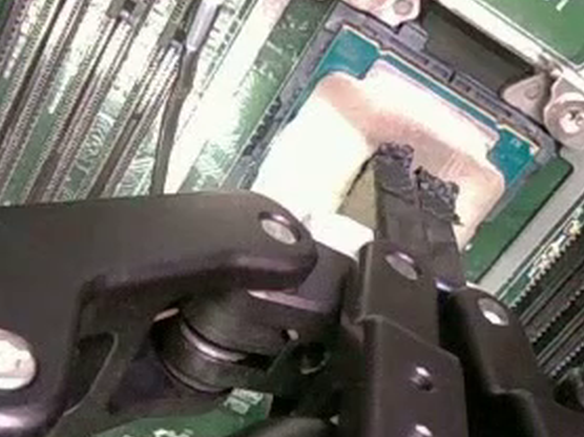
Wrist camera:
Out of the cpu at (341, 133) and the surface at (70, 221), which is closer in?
surface at (70, 221)
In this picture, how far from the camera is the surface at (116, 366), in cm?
10
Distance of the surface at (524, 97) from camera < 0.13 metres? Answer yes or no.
no
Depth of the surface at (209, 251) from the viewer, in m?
0.10
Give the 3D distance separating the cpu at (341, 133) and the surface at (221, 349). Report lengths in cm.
6
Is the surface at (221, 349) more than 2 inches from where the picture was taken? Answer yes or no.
yes
